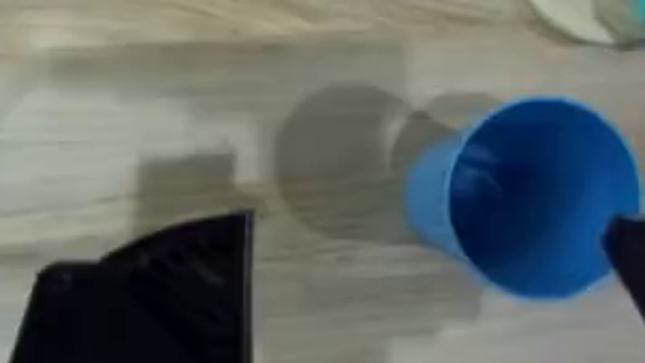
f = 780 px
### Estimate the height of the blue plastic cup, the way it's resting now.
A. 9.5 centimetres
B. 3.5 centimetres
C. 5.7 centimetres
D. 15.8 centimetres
A

